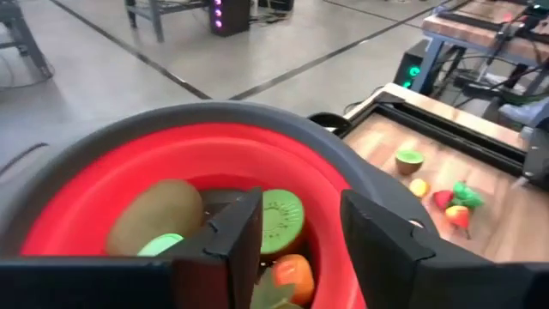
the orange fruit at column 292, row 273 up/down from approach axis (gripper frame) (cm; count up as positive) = -6.6
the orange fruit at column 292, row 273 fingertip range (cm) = 7.5
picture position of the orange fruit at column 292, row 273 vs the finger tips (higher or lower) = lower
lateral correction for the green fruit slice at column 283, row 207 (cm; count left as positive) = 0.5
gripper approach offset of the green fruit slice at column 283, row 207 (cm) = 7.8
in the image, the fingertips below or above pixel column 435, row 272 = above
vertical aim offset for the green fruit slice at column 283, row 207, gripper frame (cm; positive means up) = -4.6
